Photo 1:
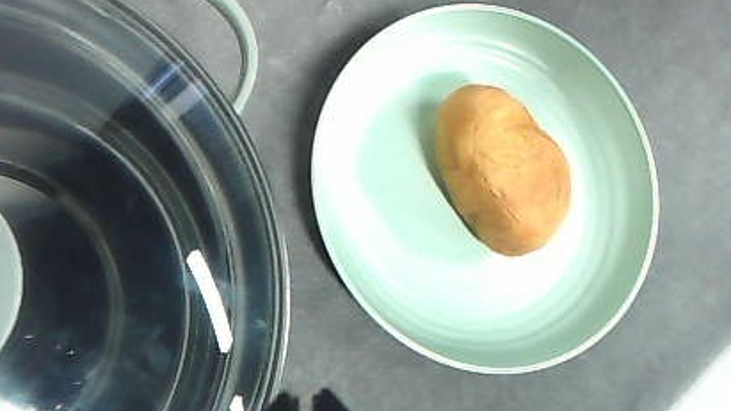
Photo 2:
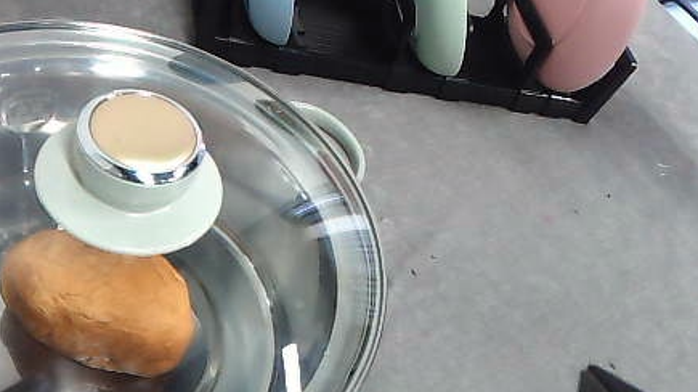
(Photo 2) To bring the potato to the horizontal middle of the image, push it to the right.
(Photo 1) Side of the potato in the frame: right.
